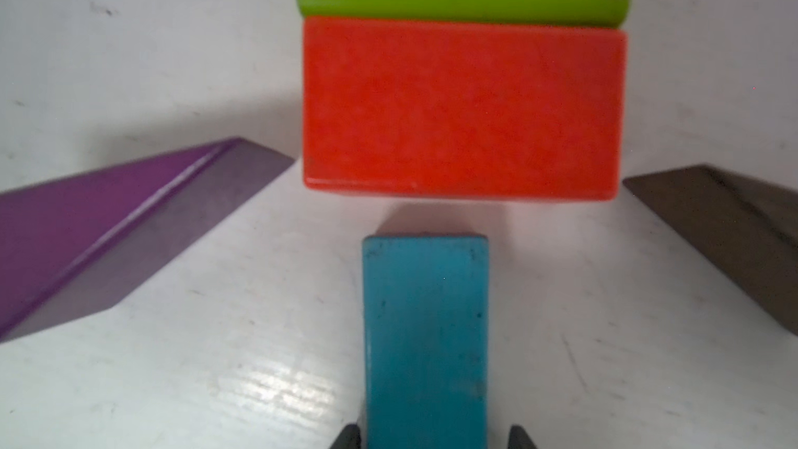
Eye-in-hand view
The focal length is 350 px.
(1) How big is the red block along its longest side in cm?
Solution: Approximately 6.0 cm.
